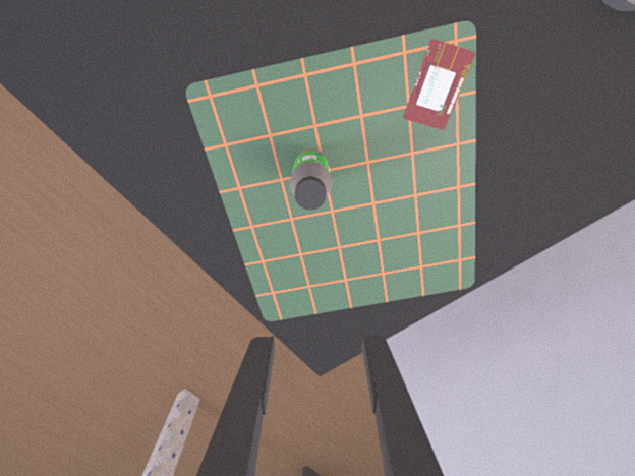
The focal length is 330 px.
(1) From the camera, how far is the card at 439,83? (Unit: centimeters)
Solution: 37.2
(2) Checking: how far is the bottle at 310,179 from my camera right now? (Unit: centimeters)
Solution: 30.4
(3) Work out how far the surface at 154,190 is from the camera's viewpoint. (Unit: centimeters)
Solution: 42.7
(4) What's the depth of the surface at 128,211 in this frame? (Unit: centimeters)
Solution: 129.4
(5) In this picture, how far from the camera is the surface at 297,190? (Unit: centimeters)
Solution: 30.7
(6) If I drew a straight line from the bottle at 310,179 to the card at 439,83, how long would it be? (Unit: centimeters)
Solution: 20.2
